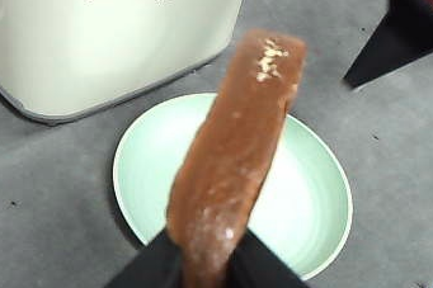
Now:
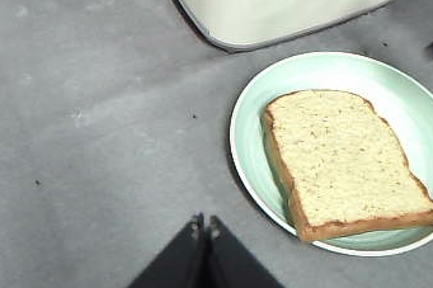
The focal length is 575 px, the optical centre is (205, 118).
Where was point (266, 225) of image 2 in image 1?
out of view
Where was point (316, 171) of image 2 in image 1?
hidden
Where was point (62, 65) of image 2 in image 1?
out of view
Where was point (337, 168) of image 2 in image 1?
hidden
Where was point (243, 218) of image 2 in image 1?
out of view
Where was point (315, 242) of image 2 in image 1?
out of view
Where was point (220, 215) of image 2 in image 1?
out of view
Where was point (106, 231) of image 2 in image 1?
out of view
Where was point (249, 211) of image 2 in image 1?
out of view
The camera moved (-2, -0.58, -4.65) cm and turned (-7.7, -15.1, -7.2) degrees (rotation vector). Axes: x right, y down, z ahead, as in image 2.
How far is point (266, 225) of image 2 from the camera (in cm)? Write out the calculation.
Same point in image 1: out of view, so can't triangulate
Estimated depth ~ 46.5 cm
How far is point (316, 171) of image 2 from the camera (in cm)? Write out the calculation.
Same point in image 1: hidden, so can't triangulate
Estimated depth ~ 46.3 cm
